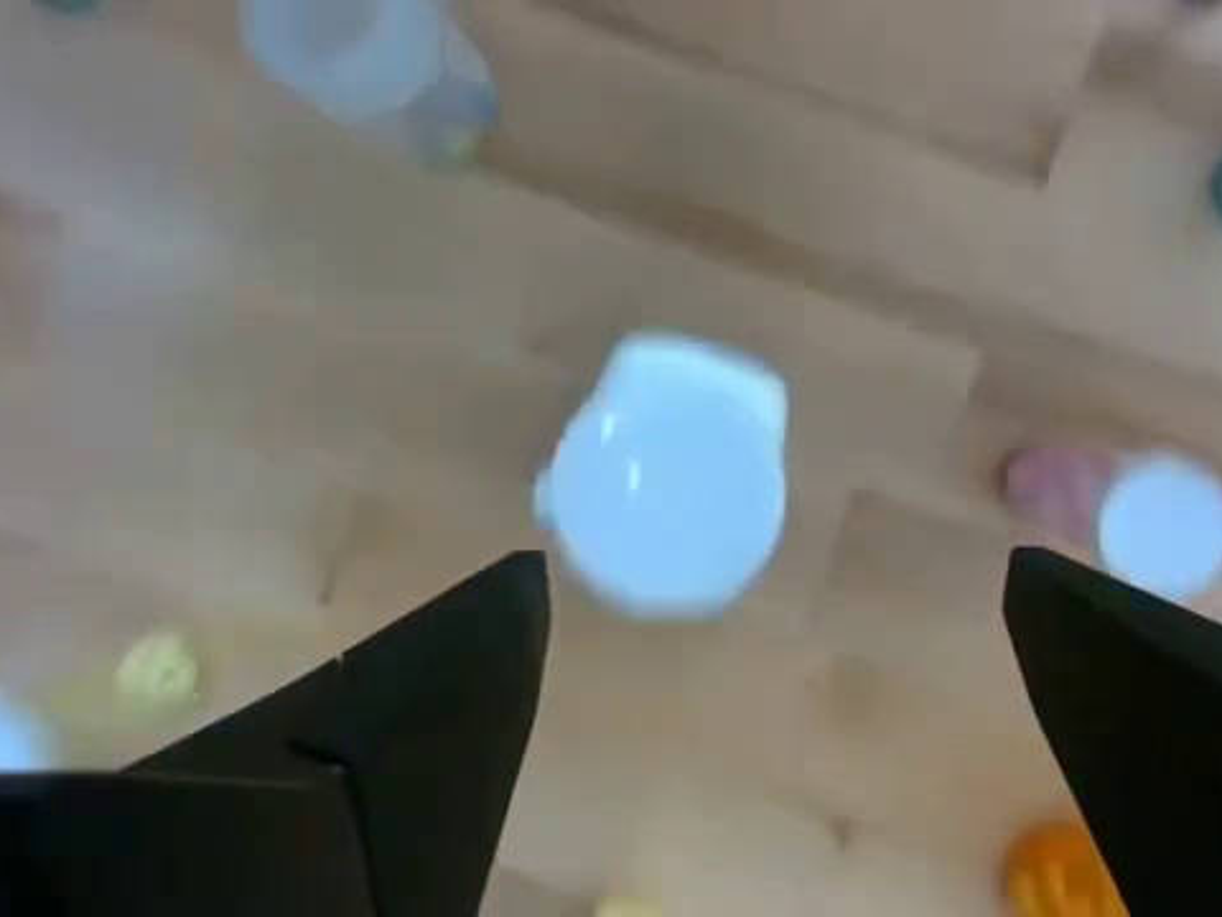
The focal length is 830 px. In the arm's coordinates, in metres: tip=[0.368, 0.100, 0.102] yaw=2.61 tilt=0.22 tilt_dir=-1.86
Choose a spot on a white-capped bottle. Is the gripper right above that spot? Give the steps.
White-capped bottle: pixel (663, 477)
Going straight down, the gripper lands at: (794, 543)
Error right in the image ≈ -0.022 m
Error up in the image ≈ 0.012 m
Image right, in the arm's axes = (cos(yaw), sin(yaw)) = (cos(2.61), sin(2.61)) = (-0.862, 0.507)
Image up, in the arm's axes = (-sin(yaw), cos(yaw)) = (-0.507, -0.862)
Move = error right · image right + error up · image up = -0.022 · (-0.862, 0.507) + 0.012 · (-0.507, -0.862) = (0.013, -0.021) m
Goal = tip + move = (0.368, 0.100) + (0.013, -0.021) = (0.381, 0.079) m
Distance to move = √(0.013² + (-0.021)²) = 0.025 m
Lined up (within 0.02 m)? 0.025 ≥ 0.02, so no
